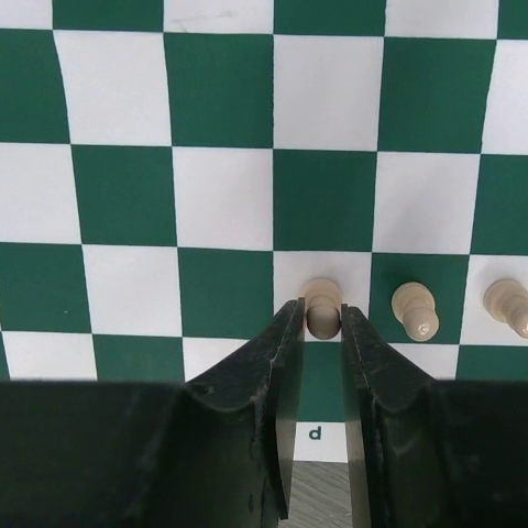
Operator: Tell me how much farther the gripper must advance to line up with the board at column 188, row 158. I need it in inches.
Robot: ~2 inches
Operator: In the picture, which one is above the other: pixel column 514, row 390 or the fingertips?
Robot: the fingertips
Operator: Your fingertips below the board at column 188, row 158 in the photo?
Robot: yes
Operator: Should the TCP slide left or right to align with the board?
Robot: left
